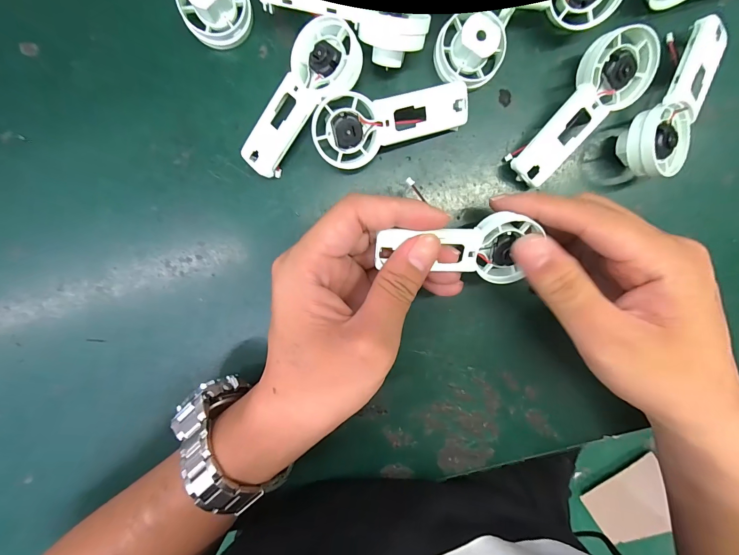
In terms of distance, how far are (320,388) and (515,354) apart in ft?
0.486

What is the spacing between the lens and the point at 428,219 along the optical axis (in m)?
0.175

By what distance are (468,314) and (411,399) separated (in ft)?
0.239

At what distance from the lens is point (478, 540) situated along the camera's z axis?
0.689 ft

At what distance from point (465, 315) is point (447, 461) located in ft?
0.360

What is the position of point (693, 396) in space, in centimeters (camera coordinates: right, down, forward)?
(15.0, 5.5, 15.7)

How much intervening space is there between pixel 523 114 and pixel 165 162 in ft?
0.764

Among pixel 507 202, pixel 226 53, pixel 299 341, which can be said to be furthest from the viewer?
pixel 226 53

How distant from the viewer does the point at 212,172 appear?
0.227m

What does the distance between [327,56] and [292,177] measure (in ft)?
0.233

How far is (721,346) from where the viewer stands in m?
0.159

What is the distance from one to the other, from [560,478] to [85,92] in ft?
1.764

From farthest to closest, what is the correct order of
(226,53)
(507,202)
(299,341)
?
1. (226,53)
2. (507,202)
3. (299,341)

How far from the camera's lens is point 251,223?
0.236 metres

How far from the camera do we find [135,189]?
231 mm

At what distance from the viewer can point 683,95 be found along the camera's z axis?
0.638ft

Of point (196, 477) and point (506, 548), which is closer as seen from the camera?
point (196, 477)

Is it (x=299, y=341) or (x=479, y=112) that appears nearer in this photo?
(x=299, y=341)

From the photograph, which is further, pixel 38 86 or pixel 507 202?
pixel 38 86

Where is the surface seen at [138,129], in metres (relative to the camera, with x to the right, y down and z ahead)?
(-0.146, -0.094, 0.222)

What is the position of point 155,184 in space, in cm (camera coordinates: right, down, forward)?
(-14.1, -6.1, 23.0)

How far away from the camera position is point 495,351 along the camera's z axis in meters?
0.239

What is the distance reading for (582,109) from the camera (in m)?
0.197
